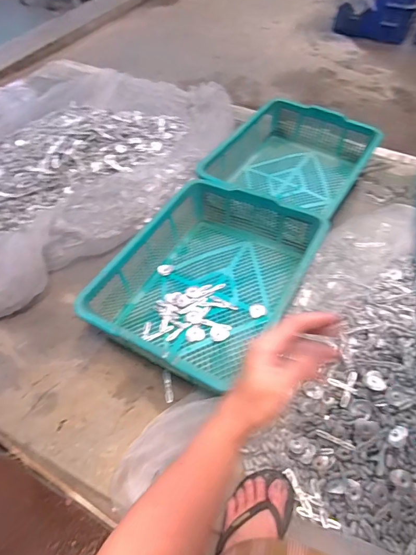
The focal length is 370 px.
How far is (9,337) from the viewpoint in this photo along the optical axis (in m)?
0.804

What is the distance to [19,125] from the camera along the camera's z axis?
1242 mm

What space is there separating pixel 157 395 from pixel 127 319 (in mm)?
190

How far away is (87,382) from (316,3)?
8.305ft

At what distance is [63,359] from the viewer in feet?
2.529

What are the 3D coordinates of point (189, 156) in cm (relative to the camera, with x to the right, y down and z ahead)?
(-6.0, -38.1, 115.6)

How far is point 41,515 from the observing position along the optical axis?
71.8cm

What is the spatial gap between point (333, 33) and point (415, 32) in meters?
0.438

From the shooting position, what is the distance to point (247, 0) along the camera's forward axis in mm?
2342

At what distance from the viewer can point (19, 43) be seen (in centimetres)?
191.1

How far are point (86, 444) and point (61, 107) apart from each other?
118.2 centimetres

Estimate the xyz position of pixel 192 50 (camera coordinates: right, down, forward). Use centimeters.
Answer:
(-8.0, -120.0, 194.1)

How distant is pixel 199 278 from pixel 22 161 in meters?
0.622

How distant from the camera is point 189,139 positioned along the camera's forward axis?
1.220 m

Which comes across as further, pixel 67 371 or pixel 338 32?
pixel 338 32

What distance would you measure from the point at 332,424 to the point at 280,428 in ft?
0.310

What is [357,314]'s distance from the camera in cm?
75.1

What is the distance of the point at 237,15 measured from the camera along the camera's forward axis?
7.240 feet

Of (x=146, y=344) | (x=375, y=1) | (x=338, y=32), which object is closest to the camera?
(x=146, y=344)

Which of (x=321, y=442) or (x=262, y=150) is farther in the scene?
(x=262, y=150)

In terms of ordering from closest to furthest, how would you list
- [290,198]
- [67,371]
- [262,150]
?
[67,371], [290,198], [262,150]

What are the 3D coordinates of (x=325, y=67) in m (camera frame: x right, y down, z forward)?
(0.590, -1.053, 1.851)
